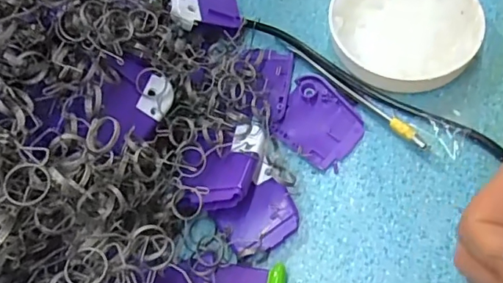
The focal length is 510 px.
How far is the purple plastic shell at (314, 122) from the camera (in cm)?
34.9
